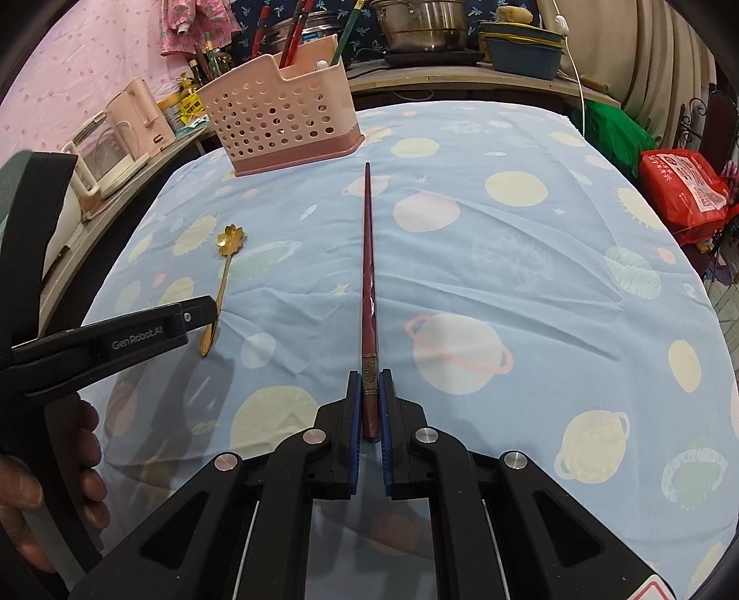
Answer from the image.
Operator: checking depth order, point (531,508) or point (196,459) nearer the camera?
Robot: For point (531,508) versus point (196,459), closer to the camera is point (531,508).
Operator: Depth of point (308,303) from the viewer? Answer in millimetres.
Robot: Point (308,303) lies at roughly 166 mm from the camera.
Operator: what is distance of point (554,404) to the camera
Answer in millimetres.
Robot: In camera coordinates, point (554,404) has a depth of 103 mm.
